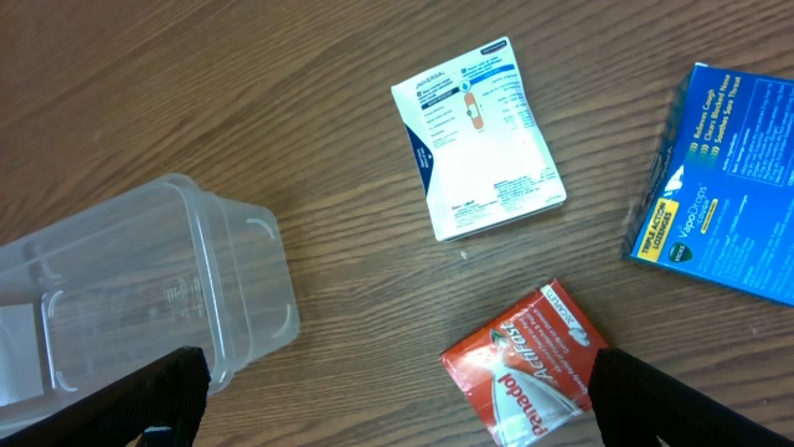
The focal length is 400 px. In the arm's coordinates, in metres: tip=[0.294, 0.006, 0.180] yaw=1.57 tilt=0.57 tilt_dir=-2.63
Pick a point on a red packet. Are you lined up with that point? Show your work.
Red packet: at (527, 365)
Spot straight below the gripper: (478, 287)
Gap right in the picture: about 0.032 m
Gap up in the picture: about -0.041 m
Picture right, in the arm's axes = (cos(yaw), sin(yaw)) = (cos(1.57), sin(1.57)) = (0.001, 1.000)
Picture up, in the arm's axes = (-sin(yaw), cos(yaw)) = (-1.000, 0.001)
Move = gap right * picture right + gap up * picture up = 0.032 * (0.001, 1.000) + (-0.041) * (-1.000, 0.001) = (0.041, 0.032) m
Target = tip + move = (0.294, 0.006) + (0.041, 0.032) = (0.335, 0.038) m
Length of the move = sqrt(0.041^2 + 0.032^2) = 0.052 m
Lined up (within 0.02 m)? 0.052 >= 0.02, so no
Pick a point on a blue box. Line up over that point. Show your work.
Blue box: at (720, 186)
Spot straight below the gripper: (478, 287)
Gap right in the picture: about 0.129 m
Gap up in the picture: about 0.060 m
Picture right, in the arm's axes = (cos(yaw), sin(yaw)) = (cos(1.57), sin(1.57)) = (0.001, 1.000)
Picture up, in the arm's axes = (-sin(yaw), cos(yaw)) = (-1.000, 0.001)
Move = gap right * picture right + gap up * picture up = 0.129 * (0.001, 1.000) + 0.060 * (-1.000, 0.001) = (-0.060, 0.129) m
Target = tip + move = (0.294, 0.006) + (-0.060, 0.129) = (0.234, 0.135) m
Length of the move = sqrt((-0.060)^2 + 0.129^2) = 0.142 m
Already lined up (within 0.02 m)? 0.142 >= 0.02, so no
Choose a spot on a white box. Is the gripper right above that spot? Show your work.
White box: at (478, 138)
Spot straight below the gripper: (478, 287)
Gap right in the picture: about 0.005 m
Gap up in the picture: about 0.094 m
Picture right, in the arm's axes = (cos(yaw), sin(yaw)) = (cos(1.57), sin(1.57)) = (0.001, 1.000)
Picture up, in the arm's axes = (-sin(yaw), cos(yaw)) = (-1.000, 0.001)
Move = gap right * picture right + gap up * picture up = 0.005 * (0.001, 1.000) + 0.094 * (-1.000, 0.001) = (-0.094, 0.005) m
Target = tip + move = (0.294, 0.006) + (-0.094, 0.005) = (0.200, 0.011) m
Length of the move = sqrt((-0.094)^2 + 0.005^2) = 0.094 m
Lined up (within 0.02 m)? 0.094 >= 0.02, so no
